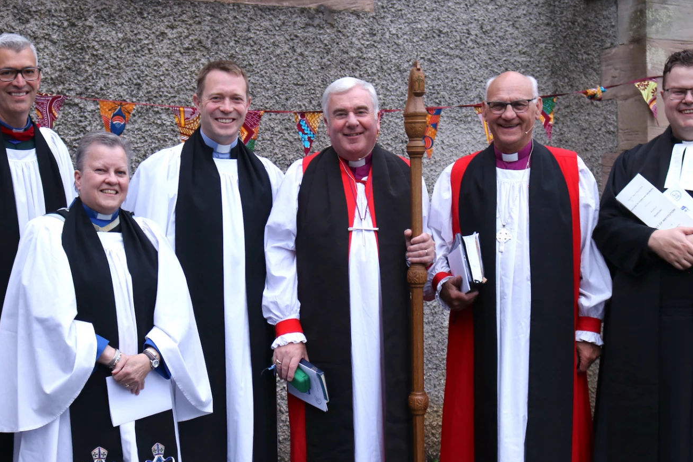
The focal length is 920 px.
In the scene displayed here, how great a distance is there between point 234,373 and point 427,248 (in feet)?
3.08

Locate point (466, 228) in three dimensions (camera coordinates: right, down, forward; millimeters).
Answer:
(504, -9, 3881)

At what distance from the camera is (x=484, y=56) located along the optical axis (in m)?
6.23

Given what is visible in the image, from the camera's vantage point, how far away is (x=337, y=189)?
3.80m

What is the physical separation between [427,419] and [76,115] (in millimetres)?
2877

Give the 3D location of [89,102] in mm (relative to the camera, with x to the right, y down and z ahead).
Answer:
(-1474, -732, 5301)

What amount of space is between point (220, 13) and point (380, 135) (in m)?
1.28

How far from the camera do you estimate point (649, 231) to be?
3653 mm

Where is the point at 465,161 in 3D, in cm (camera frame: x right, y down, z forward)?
(52, -30, 401)

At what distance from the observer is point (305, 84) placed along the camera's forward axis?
580 cm

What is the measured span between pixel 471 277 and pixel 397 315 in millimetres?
336

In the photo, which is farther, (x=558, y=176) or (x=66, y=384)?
(x=558, y=176)

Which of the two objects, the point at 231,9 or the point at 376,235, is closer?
the point at 376,235

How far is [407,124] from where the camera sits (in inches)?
144

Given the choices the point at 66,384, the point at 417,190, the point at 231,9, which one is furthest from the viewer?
the point at 231,9

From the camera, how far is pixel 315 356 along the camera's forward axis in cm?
372

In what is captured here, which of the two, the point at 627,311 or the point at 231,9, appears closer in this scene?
the point at 627,311

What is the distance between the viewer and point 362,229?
3768 millimetres

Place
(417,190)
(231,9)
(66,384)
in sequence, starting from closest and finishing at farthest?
1. (66,384)
2. (417,190)
3. (231,9)

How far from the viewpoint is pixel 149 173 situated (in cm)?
388

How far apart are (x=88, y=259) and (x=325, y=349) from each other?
1026 mm

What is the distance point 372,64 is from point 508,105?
2.31 m

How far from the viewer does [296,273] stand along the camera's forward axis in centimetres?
380
